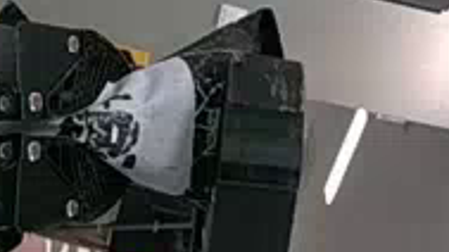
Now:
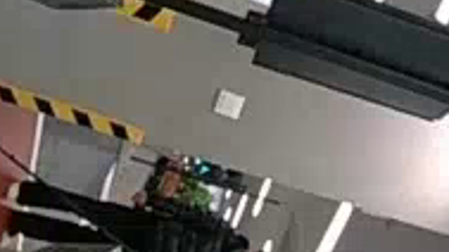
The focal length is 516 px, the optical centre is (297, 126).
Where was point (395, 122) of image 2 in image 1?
[402, 19]
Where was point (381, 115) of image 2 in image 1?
[386, 12]
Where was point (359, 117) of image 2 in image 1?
[366, 18]
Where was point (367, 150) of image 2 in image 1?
[376, 53]
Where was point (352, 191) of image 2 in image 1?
[365, 96]
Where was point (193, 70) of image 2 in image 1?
out of view
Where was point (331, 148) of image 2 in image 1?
[339, 54]
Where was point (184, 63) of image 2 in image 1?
out of view
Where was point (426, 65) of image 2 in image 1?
out of view
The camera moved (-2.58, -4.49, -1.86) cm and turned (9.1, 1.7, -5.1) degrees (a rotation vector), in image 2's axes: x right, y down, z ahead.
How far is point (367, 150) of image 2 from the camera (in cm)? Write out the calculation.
Match in image 1: (376, 53)
Lens distortion: small
Without the rotation = (376, 53) rotated by (-9.1, -1.7, 5.1) degrees = (362, 142)
Parallax in y = 142 − 150 = -8 px, too small to triangulate
Estimated depth ≈ 264.2 cm
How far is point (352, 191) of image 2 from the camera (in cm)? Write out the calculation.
Match in image 1: (365, 96)
Lens distortion: small
Without the rotation = (365, 96) rotated by (-9.1, -1.7, 5.1) degrees = (348, 184)
Parallax in y = 184 − 191 = -7 px, too small to triangulate
Estimated depth ≈ 274.1 cm
